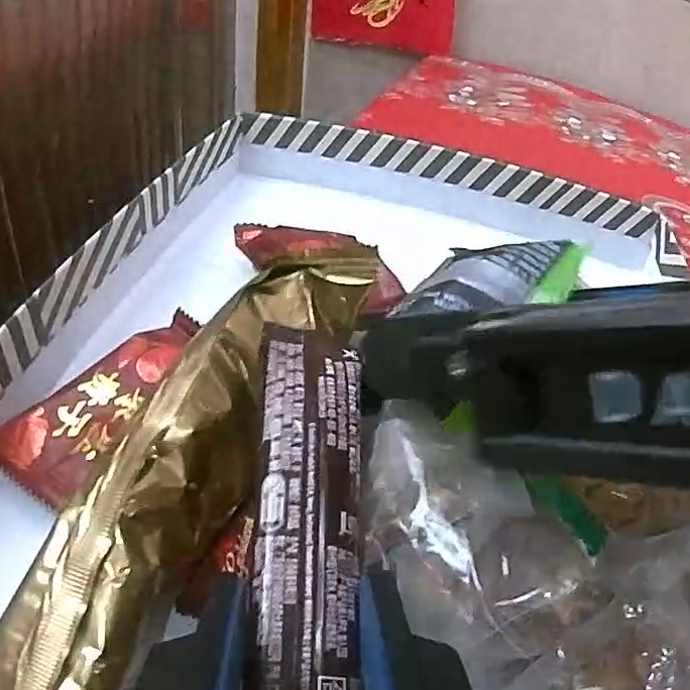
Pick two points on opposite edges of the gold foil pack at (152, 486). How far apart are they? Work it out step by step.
True span ≈ 3.1 cm
Opposite edges: (110, 458), (220, 531)
Apparent span = √((220 − 110)² + (531 − 458)²) = 132 px
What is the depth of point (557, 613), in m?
0.112
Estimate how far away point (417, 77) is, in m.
0.506
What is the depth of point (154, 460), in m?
0.133
